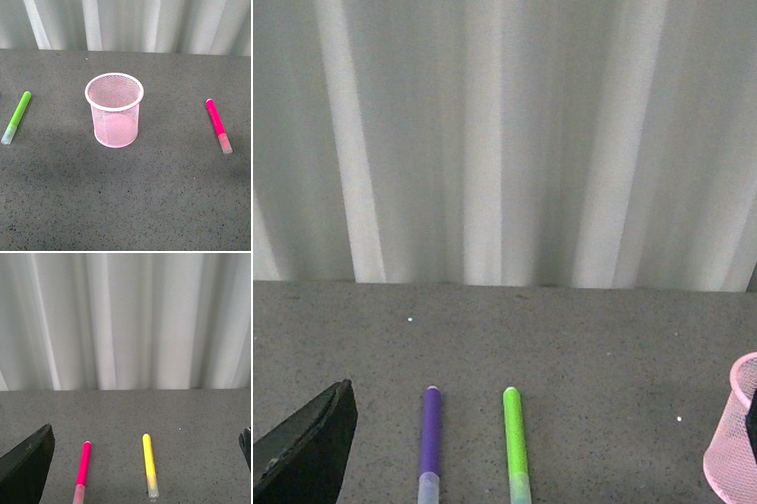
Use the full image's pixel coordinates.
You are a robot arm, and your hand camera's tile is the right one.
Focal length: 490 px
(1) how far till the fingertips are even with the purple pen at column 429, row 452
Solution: 0.204 m.
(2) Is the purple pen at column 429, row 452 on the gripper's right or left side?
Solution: Left.
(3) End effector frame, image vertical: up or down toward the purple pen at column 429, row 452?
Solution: Down.
